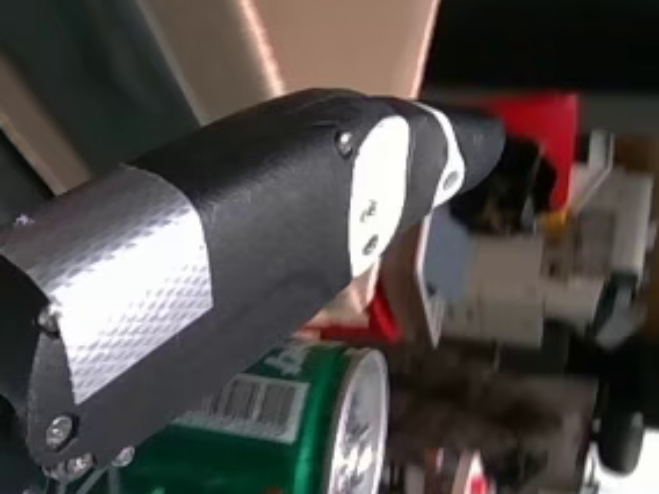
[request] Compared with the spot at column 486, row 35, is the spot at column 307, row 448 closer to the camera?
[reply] Yes
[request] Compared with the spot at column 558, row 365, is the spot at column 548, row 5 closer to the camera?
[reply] Yes
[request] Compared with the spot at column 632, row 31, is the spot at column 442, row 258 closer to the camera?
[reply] Yes
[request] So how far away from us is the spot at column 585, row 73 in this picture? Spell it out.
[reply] Three hundred twenty-eight centimetres
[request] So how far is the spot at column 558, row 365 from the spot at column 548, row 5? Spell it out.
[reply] One hundred sixty-seven centimetres
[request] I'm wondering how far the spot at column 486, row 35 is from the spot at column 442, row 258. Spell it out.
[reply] One hundred fifty-one centimetres
